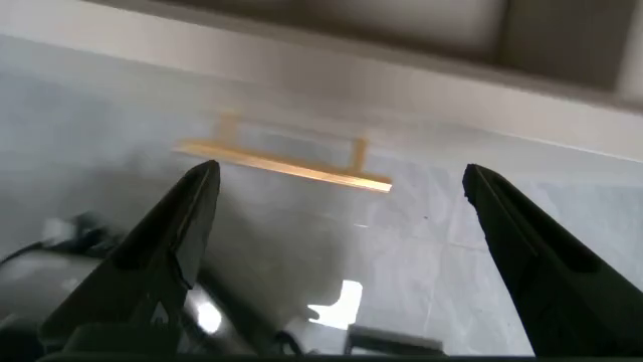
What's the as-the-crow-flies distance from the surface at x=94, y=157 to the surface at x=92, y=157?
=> ~0.4 cm
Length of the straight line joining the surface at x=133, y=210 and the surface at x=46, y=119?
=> ~24.8 cm
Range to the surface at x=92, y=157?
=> ~65.3 cm
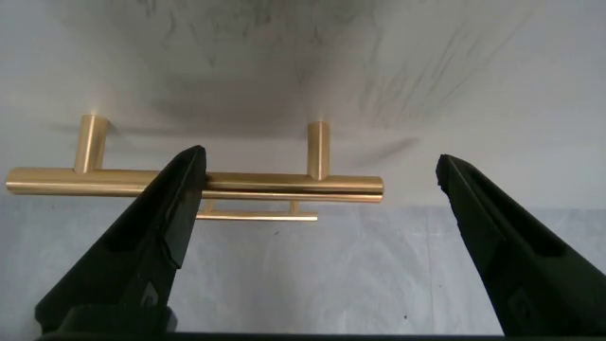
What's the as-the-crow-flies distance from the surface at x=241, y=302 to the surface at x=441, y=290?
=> ~34.4 cm
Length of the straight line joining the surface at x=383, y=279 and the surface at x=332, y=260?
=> ~9.4 cm
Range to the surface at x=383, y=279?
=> ~53.3 cm
